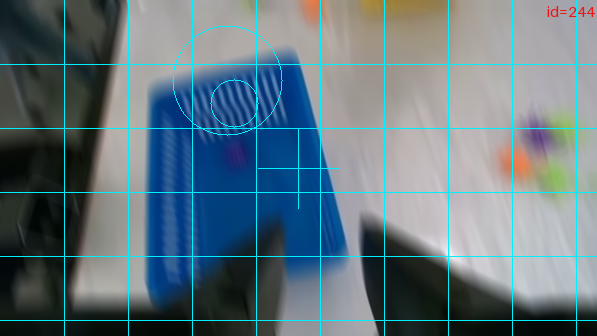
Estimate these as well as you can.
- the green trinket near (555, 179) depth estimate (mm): 240
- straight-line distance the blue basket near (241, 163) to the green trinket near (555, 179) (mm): 230
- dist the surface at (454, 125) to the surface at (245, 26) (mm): 233
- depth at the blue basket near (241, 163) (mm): 281
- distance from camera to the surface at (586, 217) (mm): 224
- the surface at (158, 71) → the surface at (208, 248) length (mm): 205
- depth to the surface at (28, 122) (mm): 1304
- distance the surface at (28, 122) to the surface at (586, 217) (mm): 1645
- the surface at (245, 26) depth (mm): 367
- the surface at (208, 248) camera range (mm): 252
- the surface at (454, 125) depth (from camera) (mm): 272
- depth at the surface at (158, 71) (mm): 356
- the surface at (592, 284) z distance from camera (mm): 204
